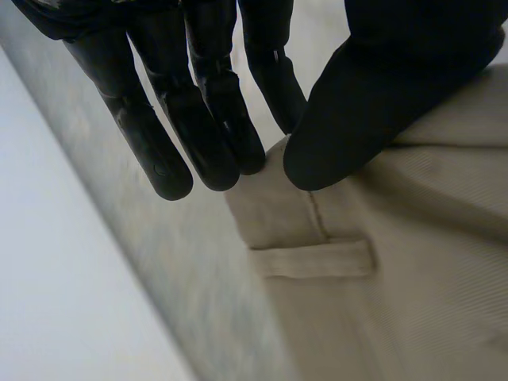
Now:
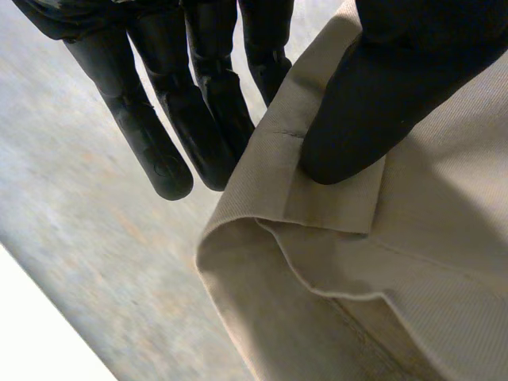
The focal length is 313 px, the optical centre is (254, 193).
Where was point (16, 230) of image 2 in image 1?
[99, 177]
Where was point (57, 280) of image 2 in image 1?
[133, 235]
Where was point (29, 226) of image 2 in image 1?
[112, 173]
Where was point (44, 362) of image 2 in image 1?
[108, 328]
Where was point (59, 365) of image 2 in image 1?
[123, 336]
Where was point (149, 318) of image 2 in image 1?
[233, 294]
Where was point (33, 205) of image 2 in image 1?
[118, 151]
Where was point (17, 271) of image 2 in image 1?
[95, 221]
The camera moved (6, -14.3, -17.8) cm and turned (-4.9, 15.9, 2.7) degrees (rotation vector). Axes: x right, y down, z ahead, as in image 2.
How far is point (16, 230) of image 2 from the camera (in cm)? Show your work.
In image 1: (99, 177)
Lens distortion: small
Without the rotation = (99, 177) rotated by (4.9, -15.9, -2.7) degrees = (-34, 155)
Parallax in y = 155 - 230 = -75 px
Pixels from centre = 155 - 193 = -38 px
Depth = (focal length * move down - pixels from centre * move ahead) / parallax = (313 * (-14.3) - (-38) * (-17.8)) / (-75) = (-4475.9 - 676.4) / (-75) = -5152.3 / (-75) = 68.7 cm
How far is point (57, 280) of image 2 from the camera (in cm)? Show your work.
In image 1: (133, 235)
Lens distortion: small
Without the rotation = (133, 235) rotated by (4.9, -15.9, -2.7) degrees = (22, 221)
Parallax in y = 221 - 280 = -59 px
Pixels from centre = 221 - 193 = 28 px
Depth = (focal length * move down - pixels from centre * move ahead) / parallax = (313 * (-14.3) - 28 * (-17.8)) / (-59) = (-4475.9 - (-498.4)) / (-59) = -3977.5 / (-59) = 67.4 cm
